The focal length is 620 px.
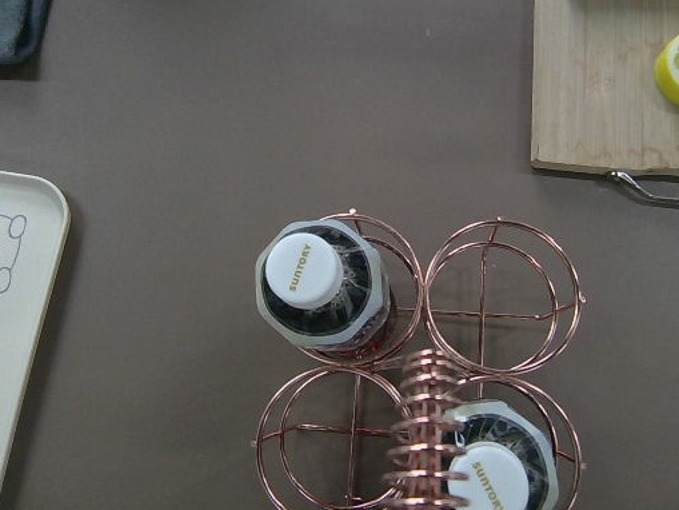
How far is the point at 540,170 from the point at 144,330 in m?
0.330

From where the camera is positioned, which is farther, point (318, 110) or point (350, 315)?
point (318, 110)

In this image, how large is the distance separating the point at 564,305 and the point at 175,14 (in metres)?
0.393

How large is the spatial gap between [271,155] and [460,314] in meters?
0.193

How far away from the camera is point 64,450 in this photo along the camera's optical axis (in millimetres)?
450

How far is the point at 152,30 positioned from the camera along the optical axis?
1.691 ft

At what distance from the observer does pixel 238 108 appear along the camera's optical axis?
0.501 m

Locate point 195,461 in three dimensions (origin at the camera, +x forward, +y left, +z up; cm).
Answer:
(44.8, 10.1, -14.6)

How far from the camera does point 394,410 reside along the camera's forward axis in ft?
1.482

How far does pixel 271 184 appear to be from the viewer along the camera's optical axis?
488 millimetres

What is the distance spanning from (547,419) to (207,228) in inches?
11.45

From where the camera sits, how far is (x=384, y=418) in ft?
1.480

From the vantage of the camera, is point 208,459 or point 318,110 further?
point 318,110

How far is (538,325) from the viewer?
0.465 meters

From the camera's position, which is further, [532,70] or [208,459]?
[532,70]

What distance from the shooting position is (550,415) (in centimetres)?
45.2

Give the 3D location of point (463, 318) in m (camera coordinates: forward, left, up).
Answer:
(0.466, -0.094, -0.048)

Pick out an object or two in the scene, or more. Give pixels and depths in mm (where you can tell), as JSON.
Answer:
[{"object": "white bottle cap", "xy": [304, 266], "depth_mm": 264}, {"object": "handle", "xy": [426, 429]}]
